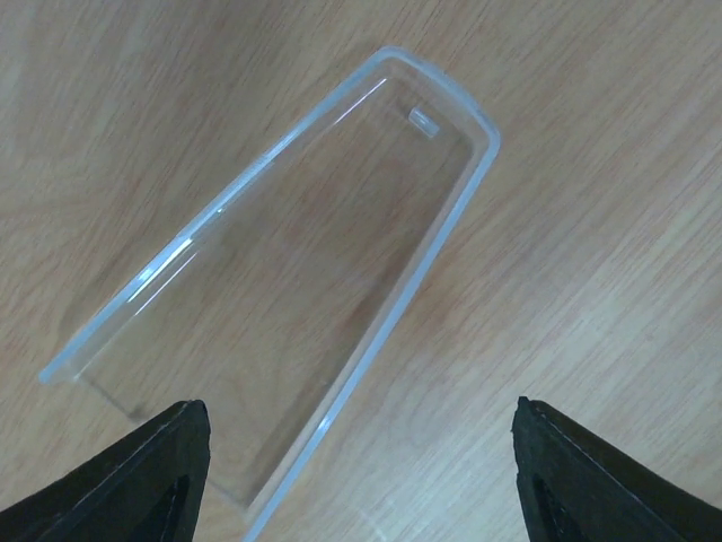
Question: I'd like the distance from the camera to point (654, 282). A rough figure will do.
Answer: Point (654, 282) is at a depth of 5 inches.

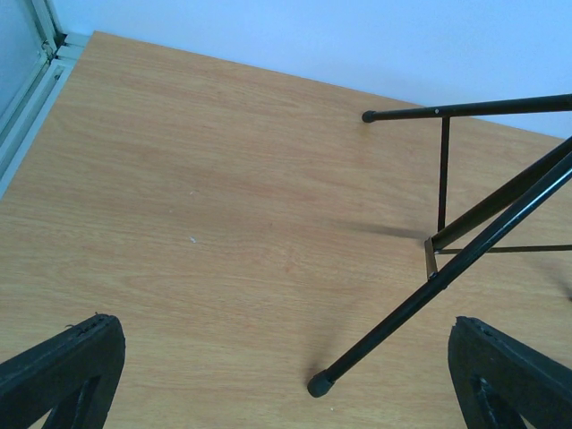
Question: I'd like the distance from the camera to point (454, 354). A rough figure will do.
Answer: Point (454, 354) is at a depth of 4 inches.

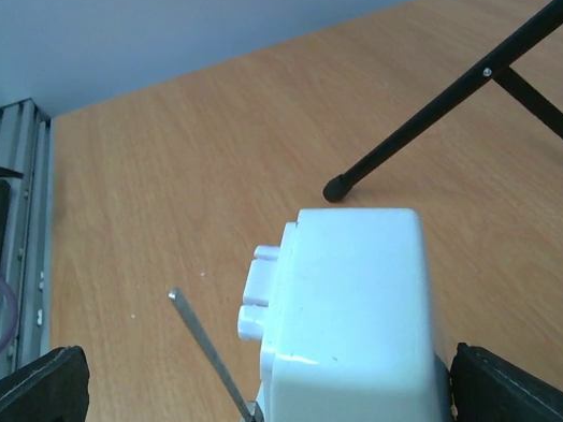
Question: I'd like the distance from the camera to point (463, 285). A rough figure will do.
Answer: Point (463, 285) is at a depth of 12 inches.

